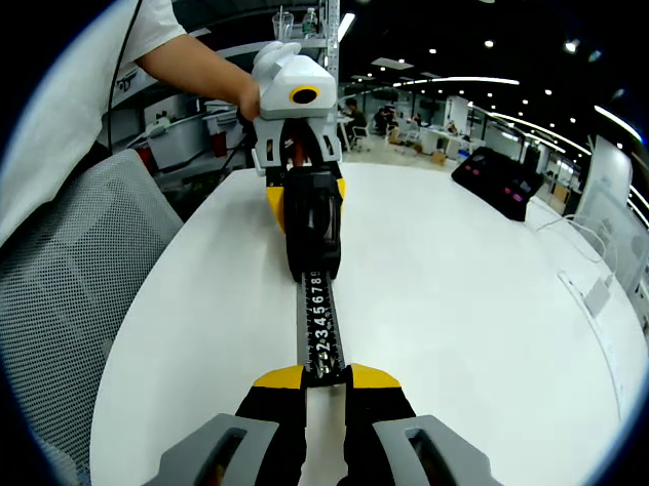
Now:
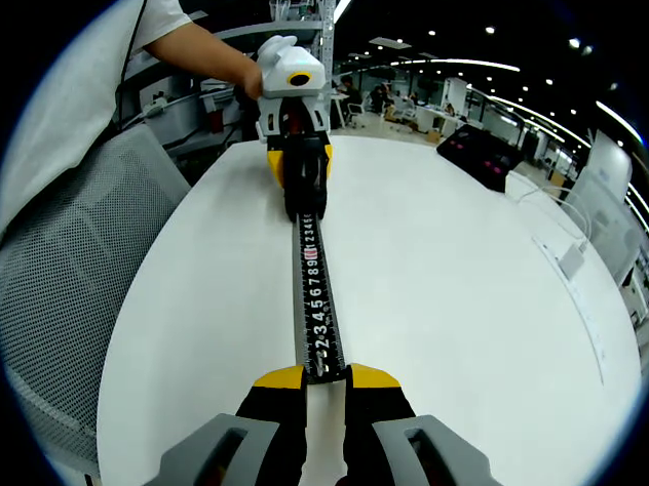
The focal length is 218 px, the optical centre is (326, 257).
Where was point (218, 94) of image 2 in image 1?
[222, 116]
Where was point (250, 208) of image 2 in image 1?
[249, 250]
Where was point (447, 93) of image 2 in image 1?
[449, 113]
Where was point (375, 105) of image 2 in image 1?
[379, 127]
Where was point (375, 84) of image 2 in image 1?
[379, 106]
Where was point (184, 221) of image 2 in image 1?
[173, 266]
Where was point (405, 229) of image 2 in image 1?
[431, 281]
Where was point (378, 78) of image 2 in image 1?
[381, 100]
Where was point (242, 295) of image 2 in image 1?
[237, 377]
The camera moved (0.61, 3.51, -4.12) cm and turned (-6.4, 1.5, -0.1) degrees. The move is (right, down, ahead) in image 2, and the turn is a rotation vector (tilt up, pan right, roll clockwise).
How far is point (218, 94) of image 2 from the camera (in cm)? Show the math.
Same point in image 1: (222, 116)
Lens distortion: too large to triangulate
Estimated depth: about 85.2 cm
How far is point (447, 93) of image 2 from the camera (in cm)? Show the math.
Same point in image 1: (449, 113)
Lens distortion: too large to triangulate
Estimated depth: about 346.8 cm
